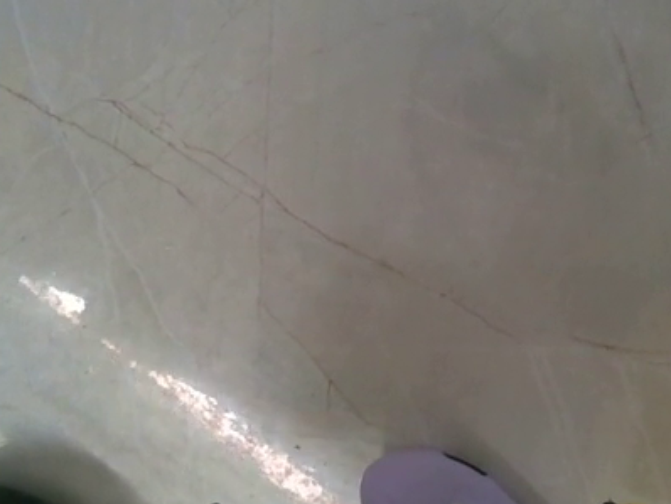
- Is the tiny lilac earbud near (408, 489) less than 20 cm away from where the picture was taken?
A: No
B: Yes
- B: Yes
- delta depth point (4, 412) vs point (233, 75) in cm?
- 2.6 cm.
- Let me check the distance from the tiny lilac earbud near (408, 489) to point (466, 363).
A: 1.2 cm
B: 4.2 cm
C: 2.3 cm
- C: 2.3 cm
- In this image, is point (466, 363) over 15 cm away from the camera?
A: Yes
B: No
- B: No
